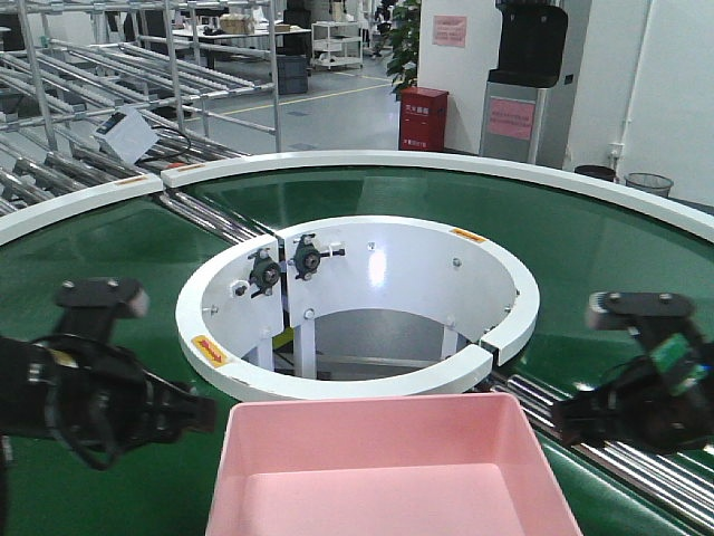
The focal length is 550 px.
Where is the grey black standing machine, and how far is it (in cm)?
(518, 128), 328.1 cm
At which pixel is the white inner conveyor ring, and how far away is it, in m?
(235, 305), 1.092 m
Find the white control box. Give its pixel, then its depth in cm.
(126, 133), 187.3 cm
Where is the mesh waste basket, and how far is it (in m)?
(664, 184), 3.283 m
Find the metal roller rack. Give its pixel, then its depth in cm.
(177, 65), 241.8 cm
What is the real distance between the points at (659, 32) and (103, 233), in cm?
310.4
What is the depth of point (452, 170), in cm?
166.9
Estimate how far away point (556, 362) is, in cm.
86.0
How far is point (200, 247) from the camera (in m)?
1.197
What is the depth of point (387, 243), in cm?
125.1
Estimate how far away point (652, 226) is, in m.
1.341
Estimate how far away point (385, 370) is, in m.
1.810
